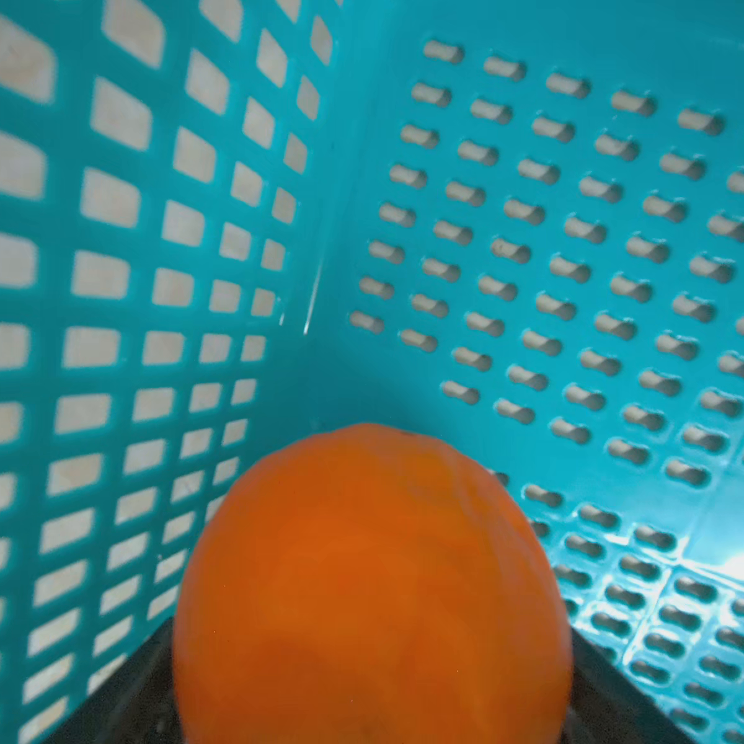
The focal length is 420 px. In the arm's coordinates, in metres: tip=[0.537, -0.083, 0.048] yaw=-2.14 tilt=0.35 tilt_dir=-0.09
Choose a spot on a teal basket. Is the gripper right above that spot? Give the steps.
Teal basket: at (381, 192)
Going straight down, the gripper lands at: (369, 560)
Gap right in the picture ≈ 0.004 m
Gap up in the picture ≈ 0.095 m
Picture right, in the arm's axes = (cos(yaw), sin(yaw)) = (cos(-2.14), sin(-2.14)) = (-0.539, -0.842)
Picture up, in the arm's axes = (-sin(yaw), cos(yaw)) = (0.842, -0.539)
Move = gap right × picture right + gap up × picture up = 0.004 × (-0.539, -0.842) + 0.095 × (0.842, -0.539) = (0.078, -0.055) m
Target = tip + move = (0.537, -0.083) + (0.078, -0.055) = (0.615, -0.138) m
Distance to move = √(0.078² + (-0.055)²) = 0.095 m
Lined up (within 0.02 m)? 0.095 ≥ 0.02, so no
